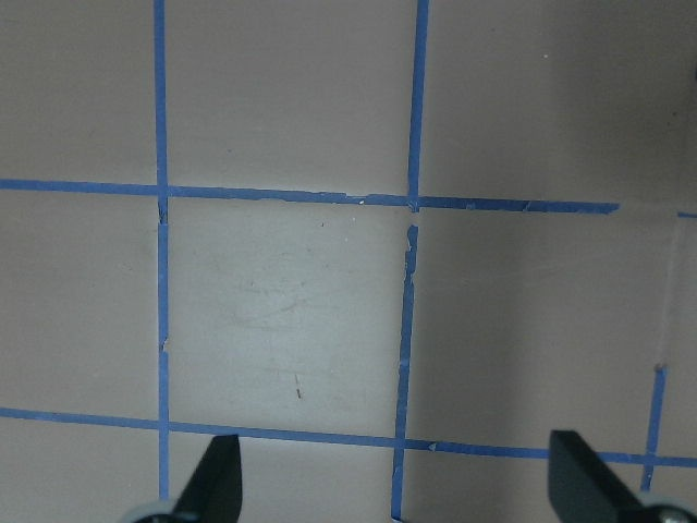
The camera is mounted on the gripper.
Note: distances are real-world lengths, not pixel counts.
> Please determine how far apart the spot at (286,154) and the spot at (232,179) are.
Straight line: 0.057 m.
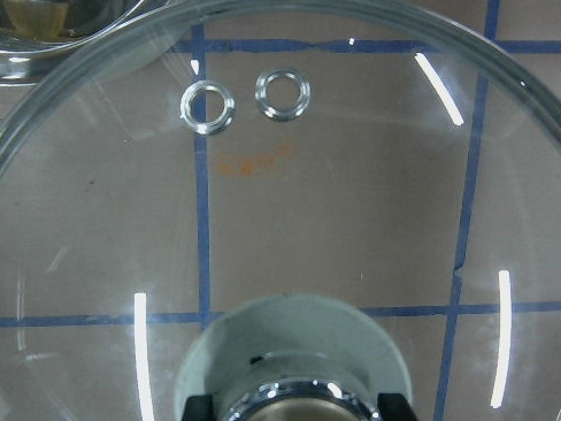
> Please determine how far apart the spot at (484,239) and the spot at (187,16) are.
Straight line: 0.398 m.
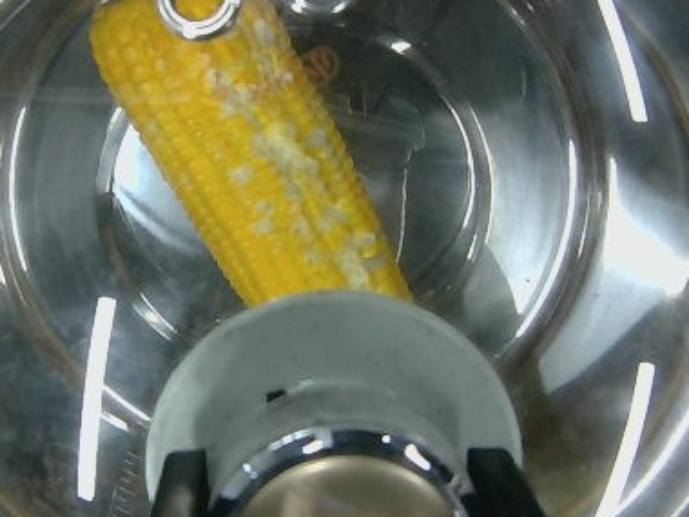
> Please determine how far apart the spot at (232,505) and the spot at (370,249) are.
Straight line: 0.133 m.
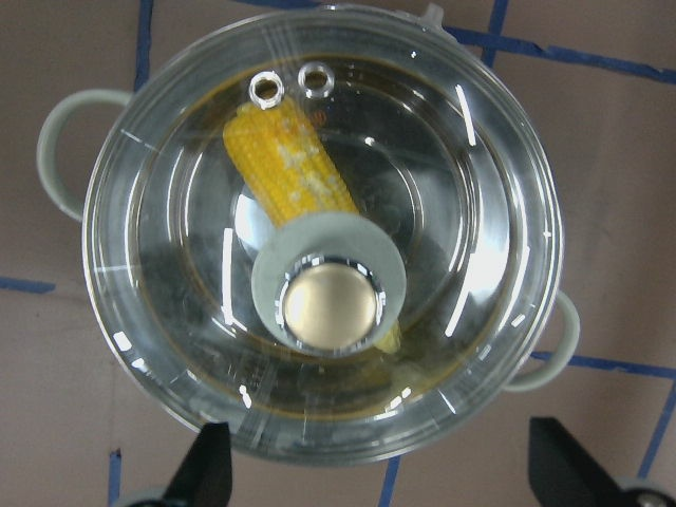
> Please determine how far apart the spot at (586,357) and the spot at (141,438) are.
Straight line: 0.393 m.
